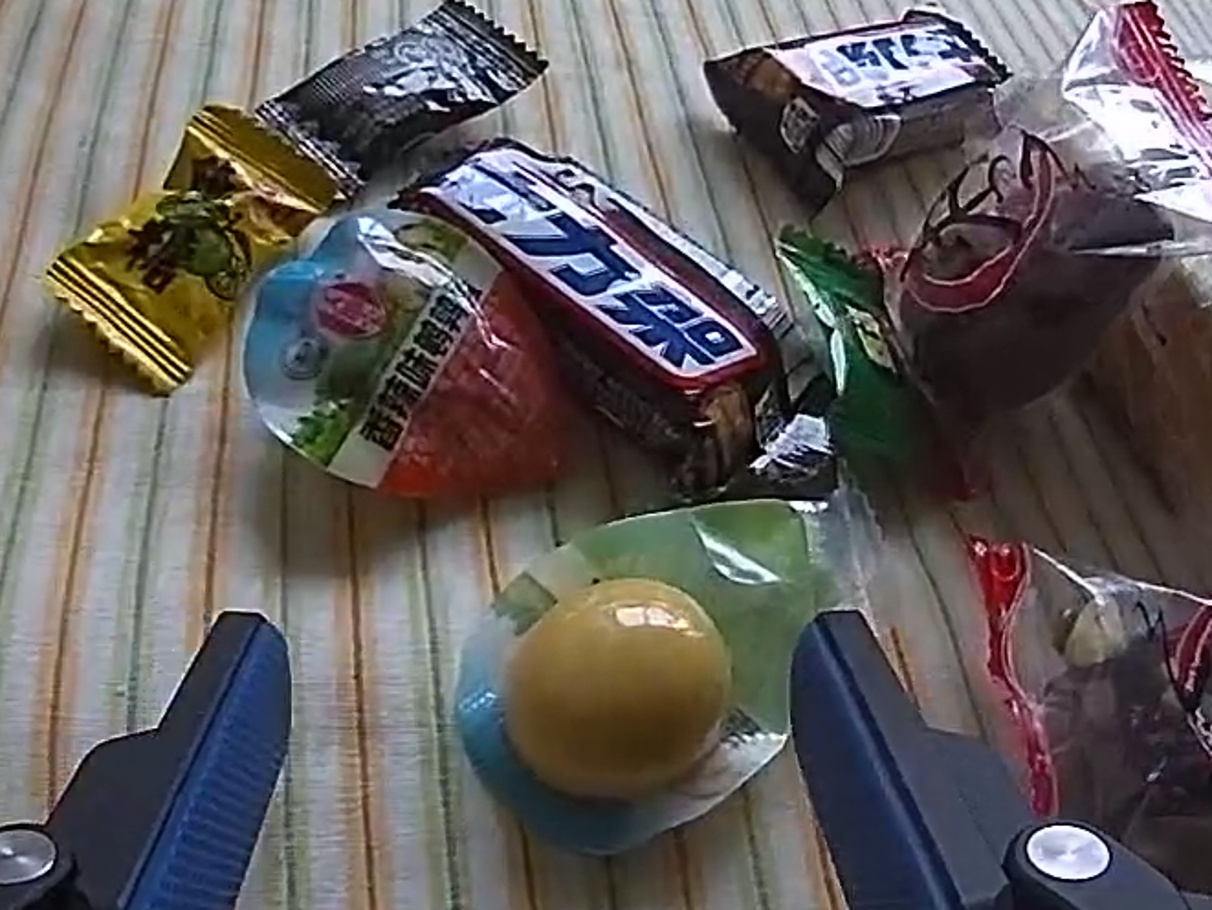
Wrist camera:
To fit around the yellow ball candy, the fingers should spread 2.6 cm.
The image puts the yellow ball candy at a depth of 12.1 cm.
